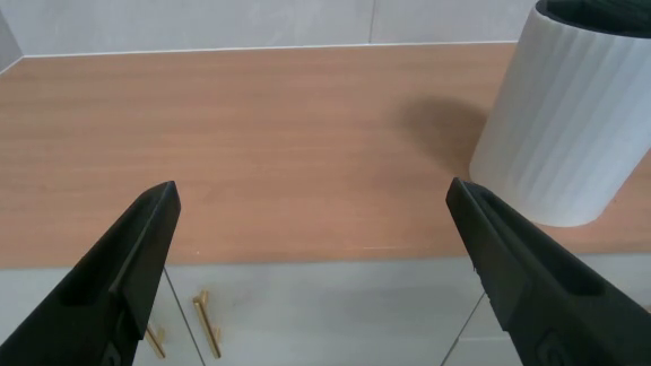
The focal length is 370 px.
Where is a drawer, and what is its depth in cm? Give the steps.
Location: (338, 328)
Opposite edges: (192, 333), (461, 325)
Size in the image = √((461 − 192)² + (333 − 325)²) = 269 px
True size ≈ 39.8 cm
Depth = focal length × true size / size in the image = 370 × 39.8 / 269 = 54.7 cm
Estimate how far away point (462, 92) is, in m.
0.676
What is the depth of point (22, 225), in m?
0.424
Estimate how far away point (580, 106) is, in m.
0.329
